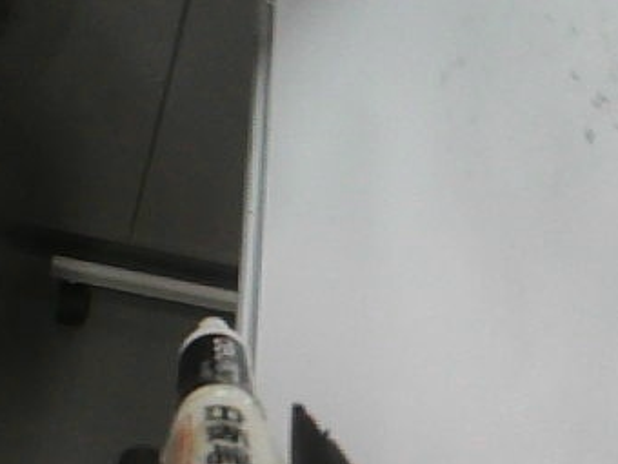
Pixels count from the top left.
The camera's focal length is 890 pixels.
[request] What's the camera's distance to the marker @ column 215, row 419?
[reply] It's roughly 118 mm from the lens.
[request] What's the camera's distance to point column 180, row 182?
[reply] It's roughly 1151 mm from the lens.
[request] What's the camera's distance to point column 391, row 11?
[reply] It's roughly 564 mm from the lens.
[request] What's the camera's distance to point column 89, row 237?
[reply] It's roughly 1251 mm from the lens.
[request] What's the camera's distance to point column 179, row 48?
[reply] It's roughly 950 mm from the lens.
